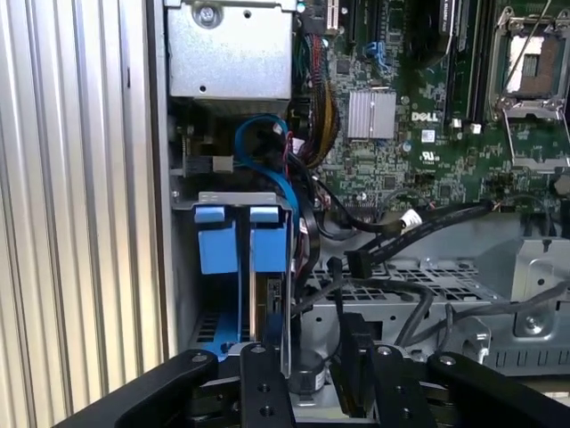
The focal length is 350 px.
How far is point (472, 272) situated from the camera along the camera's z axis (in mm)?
352

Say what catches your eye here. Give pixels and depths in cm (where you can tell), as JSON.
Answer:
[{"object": "disk", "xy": [268, 308], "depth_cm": 22.1}, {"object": "black wire connector", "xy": [356, 264]}]

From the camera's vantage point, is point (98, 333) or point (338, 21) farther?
point (98, 333)

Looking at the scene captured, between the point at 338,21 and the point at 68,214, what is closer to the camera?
the point at 338,21

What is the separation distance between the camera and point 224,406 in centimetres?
10.2

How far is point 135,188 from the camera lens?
13.78 inches

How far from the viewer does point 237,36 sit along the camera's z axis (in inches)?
6.99

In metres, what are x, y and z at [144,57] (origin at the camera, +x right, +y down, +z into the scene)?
(-0.133, -0.151, 0.330)

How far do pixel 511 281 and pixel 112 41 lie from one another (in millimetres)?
412

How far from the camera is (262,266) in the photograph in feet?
0.69

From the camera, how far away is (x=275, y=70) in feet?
0.60

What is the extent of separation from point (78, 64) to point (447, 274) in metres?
0.41

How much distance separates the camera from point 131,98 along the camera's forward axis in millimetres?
336

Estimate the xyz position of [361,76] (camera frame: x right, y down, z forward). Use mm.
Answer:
(70, -130, 323)

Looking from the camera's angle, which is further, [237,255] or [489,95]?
[489,95]

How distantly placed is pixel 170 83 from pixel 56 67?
0.738ft

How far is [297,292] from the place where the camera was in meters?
0.27

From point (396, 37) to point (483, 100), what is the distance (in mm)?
98
